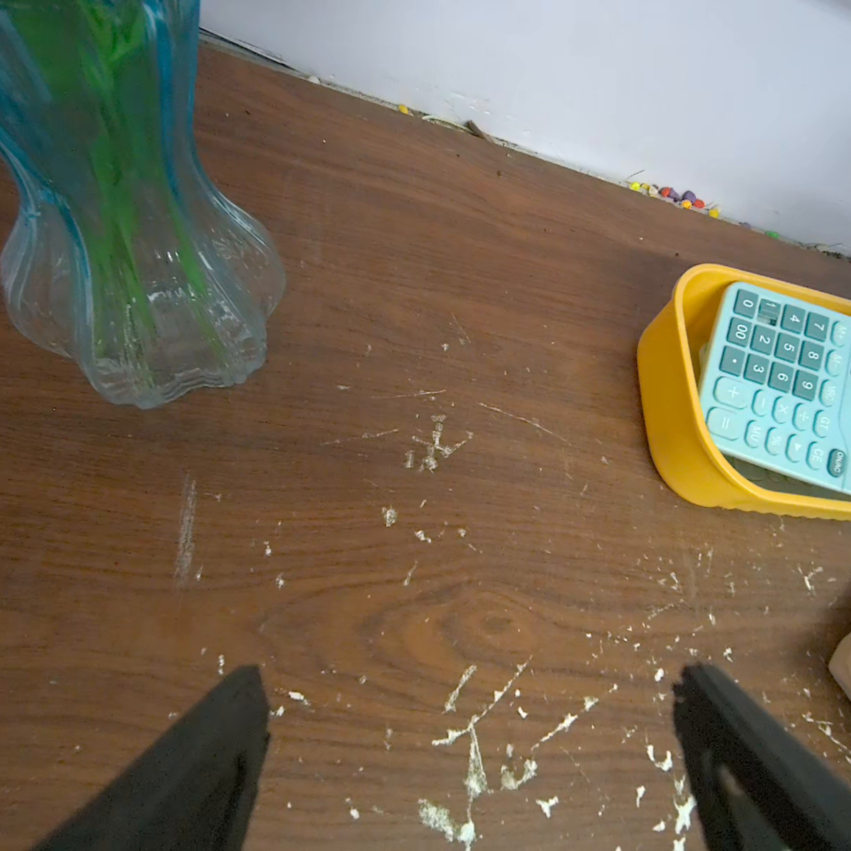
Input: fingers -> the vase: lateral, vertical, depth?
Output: About 130 mm left, 49 mm up and 134 mm forward.
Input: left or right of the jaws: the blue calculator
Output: Going by the photo, right.
